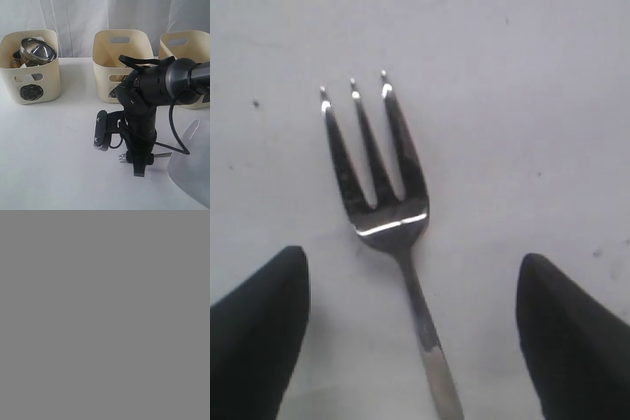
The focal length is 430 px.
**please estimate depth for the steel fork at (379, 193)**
5 in

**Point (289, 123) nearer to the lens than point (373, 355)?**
Yep

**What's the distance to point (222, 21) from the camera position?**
4 in

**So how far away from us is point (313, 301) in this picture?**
4 in

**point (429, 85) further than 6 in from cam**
Nope

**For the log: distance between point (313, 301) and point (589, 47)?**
4 in

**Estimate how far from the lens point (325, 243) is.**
6 in

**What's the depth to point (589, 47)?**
5 in

